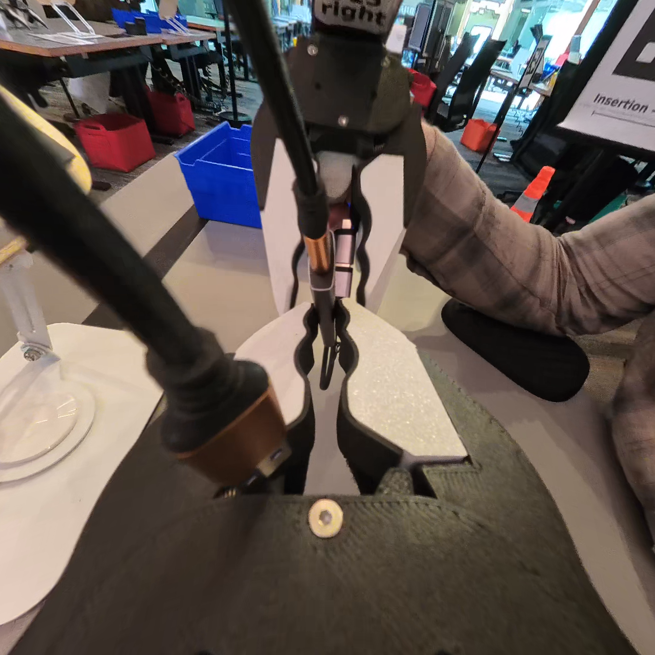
Input: Could you estimate how far the surface at (28, 80) is from the camera? Give it in m. Number only.
Output: 1.719
Input: The surface at (117, 134) and the surface at (585, 178): which one is nearer to the camera?
Output: surface at (585, 178)
Input: For the log: distance between the surface at (55, 383) and the surface at (585, 178)? Give it in m. Number only.
Output: 0.877
Input: What depth does the camera see the surface at (55, 383) at? Give it in m. Number only.
Output: 0.261
Input: distance the surface at (177, 222) and the surface at (28, 80)
Give it in m. Number only.
Output: 2.449
Input: Need depth of the surface at (183, 122) from the camera. Give it in m. Number only.
Output: 2.724
Input: How far does the surface at (482, 191) lie from the point of view of this shot? Give it in m. Number only.
Output: 0.267
